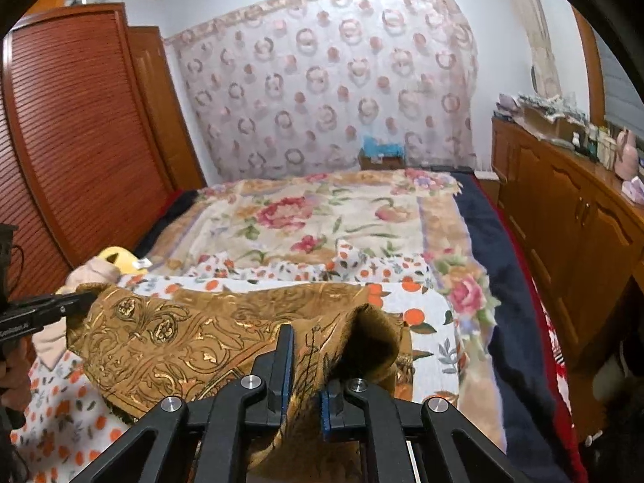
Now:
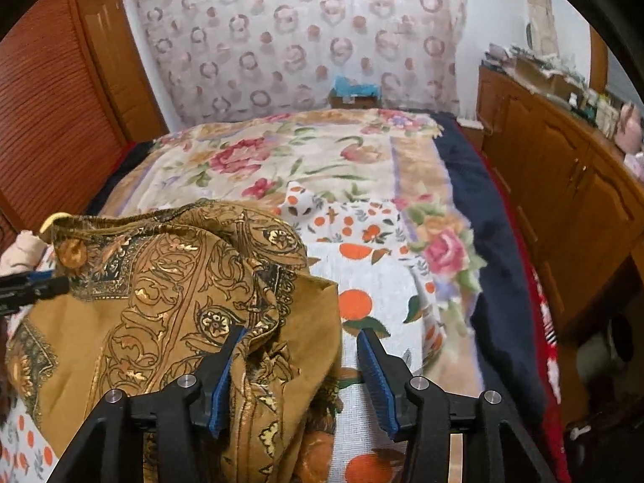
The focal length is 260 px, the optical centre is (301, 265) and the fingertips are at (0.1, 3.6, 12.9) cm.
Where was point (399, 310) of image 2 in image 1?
[440, 317]
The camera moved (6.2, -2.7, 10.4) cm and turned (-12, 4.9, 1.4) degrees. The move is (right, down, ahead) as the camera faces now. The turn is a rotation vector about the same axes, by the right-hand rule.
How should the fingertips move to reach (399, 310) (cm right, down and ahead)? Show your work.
Match in image 1: (440, 317)
Lens distortion: too large to triangulate
Depth by eye ≈ 13.8 cm
Right of the camera ≈ 5.5 cm
Down from the camera ≈ 2.5 cm
Offset = (right, down, depth) - fingertips = (5.5, 2.5, 13.8) - (0.1, 3.6, 12.9) = (5.4, -1.1, 0.9) cm
Would closing now pinch that exact spot? no
